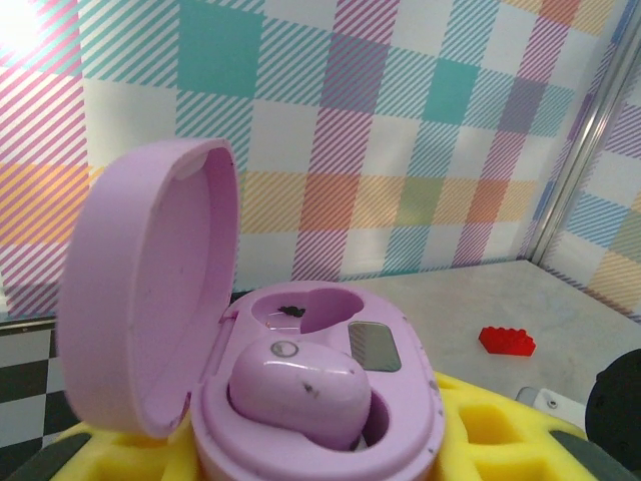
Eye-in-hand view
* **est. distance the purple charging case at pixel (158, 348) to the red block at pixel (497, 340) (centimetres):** 53.3
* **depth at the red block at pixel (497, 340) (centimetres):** 51.8
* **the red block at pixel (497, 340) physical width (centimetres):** 3.3
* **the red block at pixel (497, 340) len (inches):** 2.8
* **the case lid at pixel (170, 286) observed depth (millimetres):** 80
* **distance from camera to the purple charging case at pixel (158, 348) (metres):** 0.072
